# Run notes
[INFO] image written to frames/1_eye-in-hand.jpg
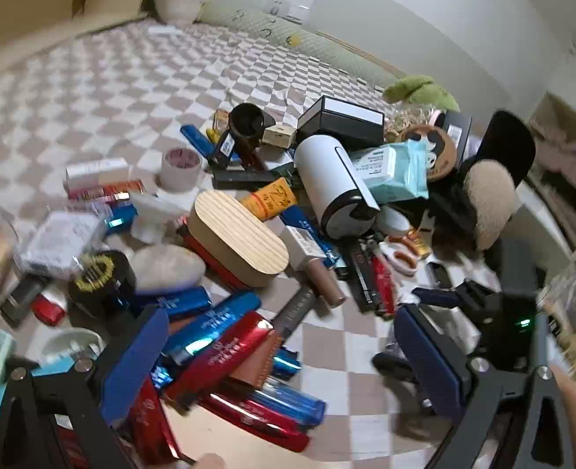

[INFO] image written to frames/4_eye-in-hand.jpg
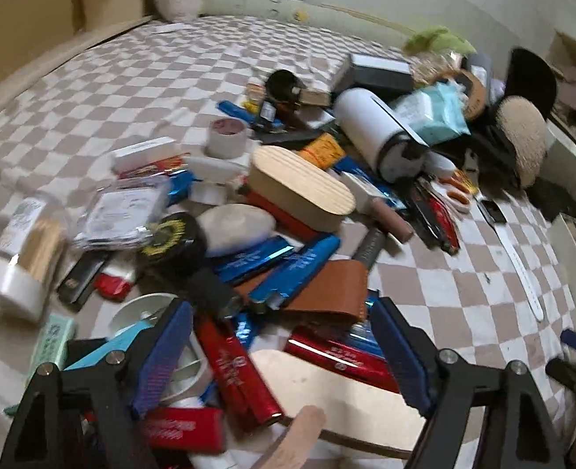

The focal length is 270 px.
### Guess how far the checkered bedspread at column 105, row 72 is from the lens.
0.337 m

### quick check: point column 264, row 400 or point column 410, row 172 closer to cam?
point column 264, row 400

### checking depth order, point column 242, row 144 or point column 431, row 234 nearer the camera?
point column 431, row 234

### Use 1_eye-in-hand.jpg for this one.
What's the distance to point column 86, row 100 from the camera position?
0.270 m

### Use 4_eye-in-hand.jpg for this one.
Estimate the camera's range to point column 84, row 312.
0.133 m

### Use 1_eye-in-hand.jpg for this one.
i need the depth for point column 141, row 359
0.079 m

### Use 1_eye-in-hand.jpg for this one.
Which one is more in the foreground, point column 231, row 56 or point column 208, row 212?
point column 208, row 212

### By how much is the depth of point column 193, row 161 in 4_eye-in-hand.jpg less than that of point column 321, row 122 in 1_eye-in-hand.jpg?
0.122 m

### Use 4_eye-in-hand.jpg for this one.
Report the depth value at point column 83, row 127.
0.242 m

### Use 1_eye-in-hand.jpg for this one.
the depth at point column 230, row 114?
0.314 m

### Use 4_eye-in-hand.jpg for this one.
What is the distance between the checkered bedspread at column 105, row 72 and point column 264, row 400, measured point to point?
0.533 m

